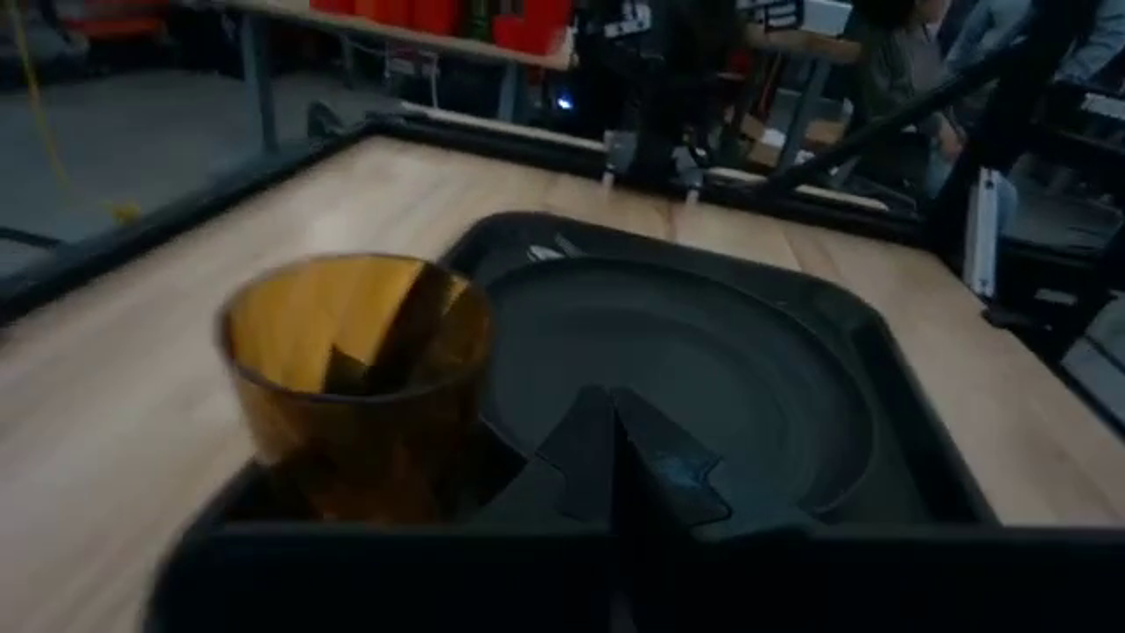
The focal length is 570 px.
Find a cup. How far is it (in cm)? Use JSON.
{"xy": [357, 331], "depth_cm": 22.5}
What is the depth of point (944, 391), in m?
0.444
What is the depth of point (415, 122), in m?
0.787
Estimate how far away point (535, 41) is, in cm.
222.6
